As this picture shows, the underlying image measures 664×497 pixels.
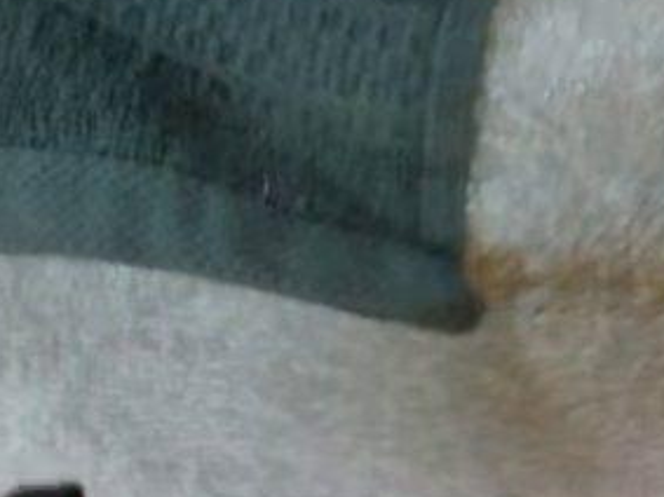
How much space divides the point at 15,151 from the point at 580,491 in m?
0.12

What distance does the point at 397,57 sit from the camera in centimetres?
25.7

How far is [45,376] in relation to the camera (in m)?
0.28

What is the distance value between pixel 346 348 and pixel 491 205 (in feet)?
0.13

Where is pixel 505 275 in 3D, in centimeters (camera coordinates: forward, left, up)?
(26.3, -3.2, -0.5)

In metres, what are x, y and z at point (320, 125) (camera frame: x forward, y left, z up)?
(0.259, 0.002, 0.022)

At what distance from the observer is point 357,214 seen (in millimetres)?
262

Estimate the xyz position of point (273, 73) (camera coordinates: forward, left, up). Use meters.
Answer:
(0.260, 0.011, 0.032)

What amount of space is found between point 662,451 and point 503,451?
2.9cm

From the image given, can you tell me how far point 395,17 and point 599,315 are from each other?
2.60 inches

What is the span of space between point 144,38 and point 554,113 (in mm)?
77

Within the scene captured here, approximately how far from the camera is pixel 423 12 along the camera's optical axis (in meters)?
0.26

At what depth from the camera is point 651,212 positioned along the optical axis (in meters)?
0.26

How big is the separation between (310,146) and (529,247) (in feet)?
0.14

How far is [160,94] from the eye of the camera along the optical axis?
26.4cm

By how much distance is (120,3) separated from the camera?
10.41 inches

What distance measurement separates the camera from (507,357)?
0.27m

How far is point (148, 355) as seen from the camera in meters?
0.28
